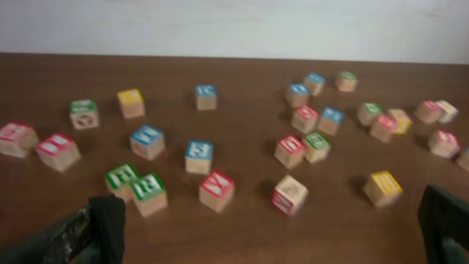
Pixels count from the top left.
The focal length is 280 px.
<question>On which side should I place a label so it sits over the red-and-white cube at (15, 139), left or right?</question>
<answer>left</answer>
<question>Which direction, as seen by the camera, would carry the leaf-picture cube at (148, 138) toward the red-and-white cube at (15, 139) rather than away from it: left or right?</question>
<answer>left</answer>
